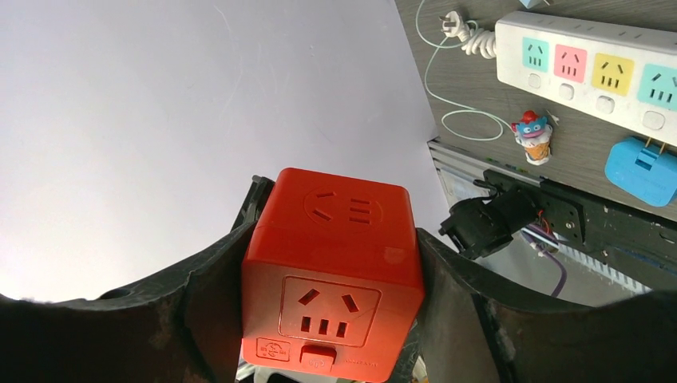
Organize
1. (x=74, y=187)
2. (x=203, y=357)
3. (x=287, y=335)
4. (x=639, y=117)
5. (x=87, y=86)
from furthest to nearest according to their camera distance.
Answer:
(x=74, y=187) > (x=87, y=86) > (x=639, y=117) > (x=287, y=335) > (x=203, y=357)

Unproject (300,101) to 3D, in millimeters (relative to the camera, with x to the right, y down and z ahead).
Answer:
(-83, -189, 718)

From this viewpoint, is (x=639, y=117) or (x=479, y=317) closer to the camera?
(x=479, y=317)

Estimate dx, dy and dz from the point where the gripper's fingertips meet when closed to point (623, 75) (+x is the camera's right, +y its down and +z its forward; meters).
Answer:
(0.247, -0.118, 0.144)

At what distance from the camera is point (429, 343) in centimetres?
11.1

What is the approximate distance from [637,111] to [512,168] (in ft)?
0.893

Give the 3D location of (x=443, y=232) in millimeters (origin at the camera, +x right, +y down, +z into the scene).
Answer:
(161, 63, 539)

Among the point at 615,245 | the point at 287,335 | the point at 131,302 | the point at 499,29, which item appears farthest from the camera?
the point at 615,245

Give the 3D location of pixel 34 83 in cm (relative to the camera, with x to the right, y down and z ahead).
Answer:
(-52.3, -18.7, 58.5)

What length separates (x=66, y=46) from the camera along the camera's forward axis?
0.582 metres

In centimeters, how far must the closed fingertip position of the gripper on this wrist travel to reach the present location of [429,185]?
75.3

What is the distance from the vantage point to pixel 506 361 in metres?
0.061

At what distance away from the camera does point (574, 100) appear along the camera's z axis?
35.2 centimetres

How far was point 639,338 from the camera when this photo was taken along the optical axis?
0.123ft

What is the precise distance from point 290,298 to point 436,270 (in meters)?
0.047

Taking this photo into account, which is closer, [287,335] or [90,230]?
[287,335]

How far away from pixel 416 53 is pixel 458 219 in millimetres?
338

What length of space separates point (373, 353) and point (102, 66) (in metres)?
0.707

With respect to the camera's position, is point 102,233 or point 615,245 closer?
point 615,245

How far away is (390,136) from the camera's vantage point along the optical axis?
797 millimetres

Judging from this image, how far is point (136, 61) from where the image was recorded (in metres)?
0.617

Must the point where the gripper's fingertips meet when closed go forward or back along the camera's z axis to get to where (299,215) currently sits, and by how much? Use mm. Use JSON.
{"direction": "back", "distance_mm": 26}

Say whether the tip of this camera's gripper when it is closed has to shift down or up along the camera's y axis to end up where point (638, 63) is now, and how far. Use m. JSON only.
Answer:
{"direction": "up", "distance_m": 0.122}

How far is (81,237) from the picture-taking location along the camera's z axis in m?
0.683

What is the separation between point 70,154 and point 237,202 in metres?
0.313

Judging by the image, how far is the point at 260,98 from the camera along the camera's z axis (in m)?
0.695

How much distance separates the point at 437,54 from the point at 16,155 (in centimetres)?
76.7
